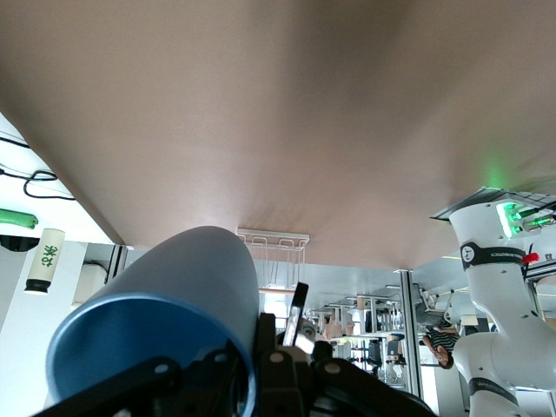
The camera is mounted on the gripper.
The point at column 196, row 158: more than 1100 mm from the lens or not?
no
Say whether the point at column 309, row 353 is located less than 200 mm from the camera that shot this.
no
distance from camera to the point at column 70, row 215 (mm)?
1006
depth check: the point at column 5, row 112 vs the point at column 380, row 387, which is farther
point at column 5, row 112
